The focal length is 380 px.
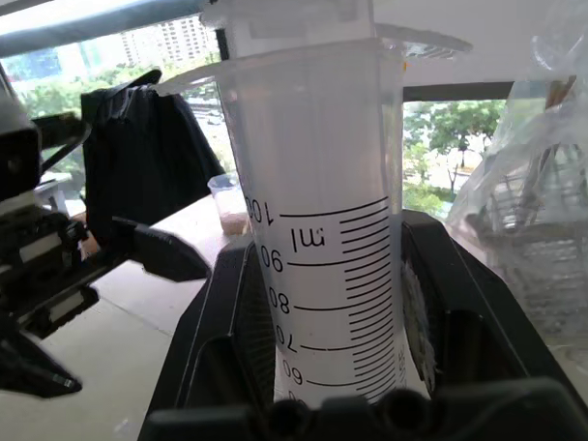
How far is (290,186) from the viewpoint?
7.0 cm

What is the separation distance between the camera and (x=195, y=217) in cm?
73.0

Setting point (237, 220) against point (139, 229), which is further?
point (237, 220)

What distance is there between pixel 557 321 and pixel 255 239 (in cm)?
34.4

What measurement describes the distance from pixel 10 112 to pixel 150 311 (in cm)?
37.3

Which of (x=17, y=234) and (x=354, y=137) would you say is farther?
(x=17, y=234)

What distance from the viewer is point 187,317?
66mm

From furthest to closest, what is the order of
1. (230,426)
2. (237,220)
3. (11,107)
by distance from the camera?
(237,220) > (11,107) > (230,426)

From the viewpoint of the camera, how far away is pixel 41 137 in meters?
0.176

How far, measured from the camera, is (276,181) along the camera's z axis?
0.232 ft

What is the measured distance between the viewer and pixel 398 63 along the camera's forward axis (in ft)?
0.227

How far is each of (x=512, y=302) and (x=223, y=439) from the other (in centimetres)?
5.0

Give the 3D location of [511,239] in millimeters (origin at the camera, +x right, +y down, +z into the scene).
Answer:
(174, 15, 303)

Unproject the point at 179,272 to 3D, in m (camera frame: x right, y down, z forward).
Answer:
(-0.061, 0.028, 0.202)

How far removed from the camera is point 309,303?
7.8 cm

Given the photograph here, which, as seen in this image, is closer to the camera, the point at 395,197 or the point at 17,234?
the point at 395,197

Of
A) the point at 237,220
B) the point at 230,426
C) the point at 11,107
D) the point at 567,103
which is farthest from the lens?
the point at 237,220

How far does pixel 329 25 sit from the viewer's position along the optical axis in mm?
64

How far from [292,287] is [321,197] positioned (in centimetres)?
2.0

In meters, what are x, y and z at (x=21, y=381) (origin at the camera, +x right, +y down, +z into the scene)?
(-0.100, 0.059, 0.139)

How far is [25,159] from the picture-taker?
0.169 m

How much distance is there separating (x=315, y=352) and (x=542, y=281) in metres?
0.301

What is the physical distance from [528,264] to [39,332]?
340 millimetres
